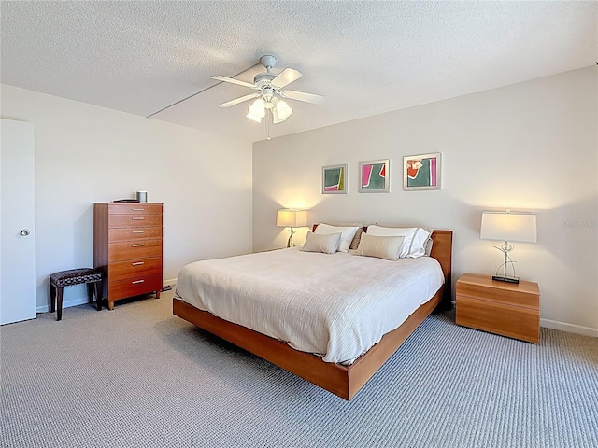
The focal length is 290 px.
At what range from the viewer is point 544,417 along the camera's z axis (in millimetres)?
1709

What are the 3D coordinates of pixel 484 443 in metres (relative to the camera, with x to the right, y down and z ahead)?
(0.98, 1.16, 1.53)

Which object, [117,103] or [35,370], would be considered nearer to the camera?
[35,370]

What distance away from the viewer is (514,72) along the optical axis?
2.81 meters

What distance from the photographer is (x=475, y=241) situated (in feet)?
11.1

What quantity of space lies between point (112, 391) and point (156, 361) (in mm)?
397

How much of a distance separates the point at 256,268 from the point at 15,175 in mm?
2769

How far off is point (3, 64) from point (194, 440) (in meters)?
3.59

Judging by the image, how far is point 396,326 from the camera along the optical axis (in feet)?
6.98

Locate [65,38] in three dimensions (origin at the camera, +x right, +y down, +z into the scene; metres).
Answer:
(-1.83, -1.45, 2.27)

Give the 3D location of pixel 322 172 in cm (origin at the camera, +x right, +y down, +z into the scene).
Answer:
(39, -85, 475)

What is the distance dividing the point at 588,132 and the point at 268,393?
3642mm

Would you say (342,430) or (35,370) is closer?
(342,430)

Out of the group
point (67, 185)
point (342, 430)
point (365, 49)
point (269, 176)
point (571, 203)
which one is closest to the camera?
point (342, 430)

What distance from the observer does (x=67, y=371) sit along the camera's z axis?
7.19ft

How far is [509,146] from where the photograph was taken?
3135mm

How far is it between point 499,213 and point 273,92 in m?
2.51

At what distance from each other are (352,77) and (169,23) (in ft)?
5.55

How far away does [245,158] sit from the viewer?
223 inches

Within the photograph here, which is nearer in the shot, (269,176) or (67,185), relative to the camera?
(67,185)

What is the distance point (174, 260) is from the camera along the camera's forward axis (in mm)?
4652

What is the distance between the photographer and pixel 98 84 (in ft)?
10.2

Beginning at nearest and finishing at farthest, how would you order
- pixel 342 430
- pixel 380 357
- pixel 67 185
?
pixel 342 430 → pixel 380 357 → pixel 67 185
